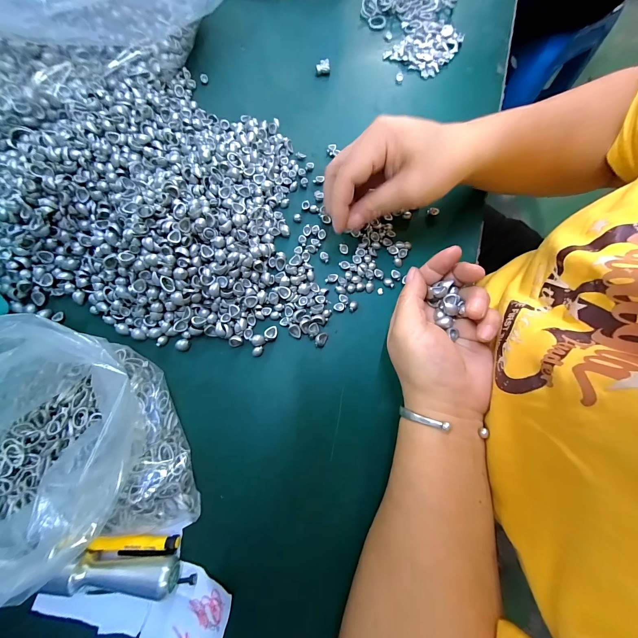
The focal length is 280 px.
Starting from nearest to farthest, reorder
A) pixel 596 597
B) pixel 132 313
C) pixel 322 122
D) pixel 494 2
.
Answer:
pixel 596 597 → pixel 132 313 → pixel 322 122 → pixel 494 2

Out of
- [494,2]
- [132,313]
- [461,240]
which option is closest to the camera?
[132,313]

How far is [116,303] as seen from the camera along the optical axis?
24.3 cm

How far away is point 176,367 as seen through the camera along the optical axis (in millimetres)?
236

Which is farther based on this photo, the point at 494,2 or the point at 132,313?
the point at 494,2

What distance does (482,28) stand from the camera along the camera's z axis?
0.35 meters

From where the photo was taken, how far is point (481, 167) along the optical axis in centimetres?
21.6

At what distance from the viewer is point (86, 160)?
9.95 inches

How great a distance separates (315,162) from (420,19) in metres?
0.25

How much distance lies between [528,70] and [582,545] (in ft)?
3.58

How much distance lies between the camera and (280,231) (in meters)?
0.27

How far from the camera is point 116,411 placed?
209mm

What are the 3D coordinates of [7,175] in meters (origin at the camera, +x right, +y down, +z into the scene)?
(-0.273, -0.126, 0.247)

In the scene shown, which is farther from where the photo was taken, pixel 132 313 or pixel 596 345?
pixel 132 313

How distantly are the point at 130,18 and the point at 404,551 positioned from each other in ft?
1.65

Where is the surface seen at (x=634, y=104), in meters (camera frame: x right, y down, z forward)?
(0.235, -0.160, 0.210)

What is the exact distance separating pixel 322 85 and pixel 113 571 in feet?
1.60

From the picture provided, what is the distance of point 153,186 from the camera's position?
0.25 meters

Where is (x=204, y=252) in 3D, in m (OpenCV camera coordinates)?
(-0.100, -0.058, 0.246)

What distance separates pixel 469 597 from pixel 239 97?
0.47 meters

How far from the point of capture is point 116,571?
18.5cm

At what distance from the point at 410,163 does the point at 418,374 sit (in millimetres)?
148

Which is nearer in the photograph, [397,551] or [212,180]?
[397,551]
